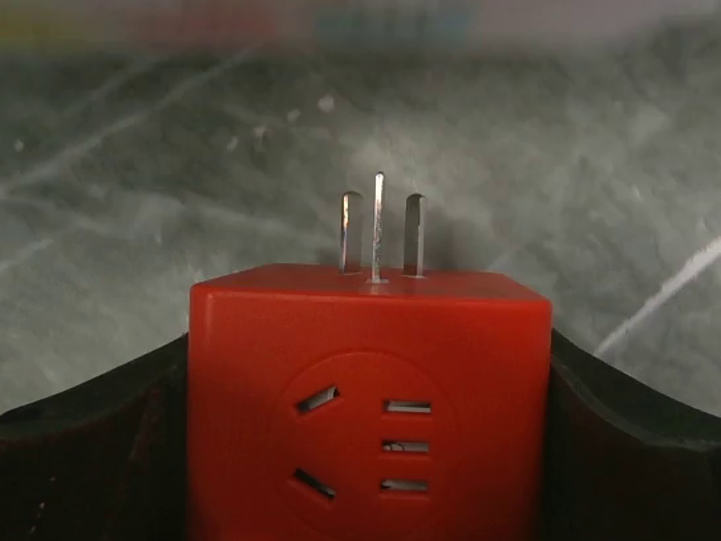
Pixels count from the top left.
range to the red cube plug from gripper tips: 5.8 cm
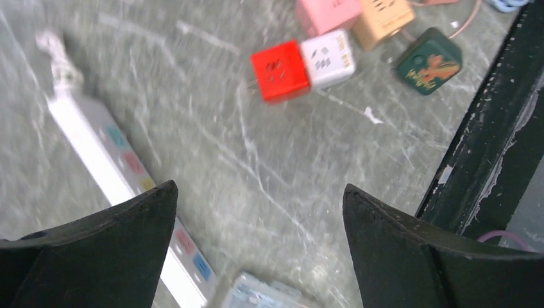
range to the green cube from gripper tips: 29.9 cm
